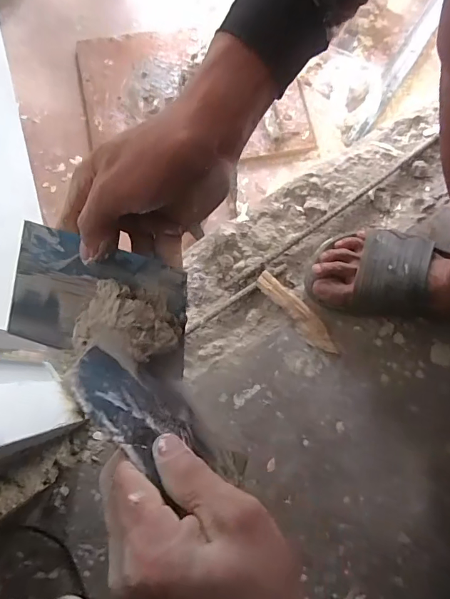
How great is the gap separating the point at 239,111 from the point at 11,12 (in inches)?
41.59

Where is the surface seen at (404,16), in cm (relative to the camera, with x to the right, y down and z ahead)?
(44.4, -70.0, 103.7)

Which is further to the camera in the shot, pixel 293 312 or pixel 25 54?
pixel 25 54

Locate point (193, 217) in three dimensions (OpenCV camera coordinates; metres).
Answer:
(-0.022, -0.057, 0.292)

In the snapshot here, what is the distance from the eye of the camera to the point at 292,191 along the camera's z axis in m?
0.64

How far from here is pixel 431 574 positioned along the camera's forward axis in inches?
21.12

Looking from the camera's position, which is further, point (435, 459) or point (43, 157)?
point (43, 157)

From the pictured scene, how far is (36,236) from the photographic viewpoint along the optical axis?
0.977 ft

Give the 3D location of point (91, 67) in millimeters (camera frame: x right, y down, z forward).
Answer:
(-306, -531, 955)

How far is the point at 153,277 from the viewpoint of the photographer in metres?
0.29

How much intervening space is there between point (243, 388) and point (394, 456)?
21.9 cm

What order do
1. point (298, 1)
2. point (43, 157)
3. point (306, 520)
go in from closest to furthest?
point (298, 1) → point (306, 520) → point (43, 157)

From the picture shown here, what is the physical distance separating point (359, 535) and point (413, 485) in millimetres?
96

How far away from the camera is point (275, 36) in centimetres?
26.0

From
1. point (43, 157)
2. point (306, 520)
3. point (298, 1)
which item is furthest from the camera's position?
point (43, 157)

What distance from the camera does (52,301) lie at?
1.036ft

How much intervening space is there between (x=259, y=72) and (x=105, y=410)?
220 millimetres

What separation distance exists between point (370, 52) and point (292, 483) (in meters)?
0.96

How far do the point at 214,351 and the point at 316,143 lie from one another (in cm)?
59.2

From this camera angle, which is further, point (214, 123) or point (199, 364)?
point (199, 364)

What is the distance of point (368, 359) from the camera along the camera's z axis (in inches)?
23.05

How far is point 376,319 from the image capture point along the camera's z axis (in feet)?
1.94

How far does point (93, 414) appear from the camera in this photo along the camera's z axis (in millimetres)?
222
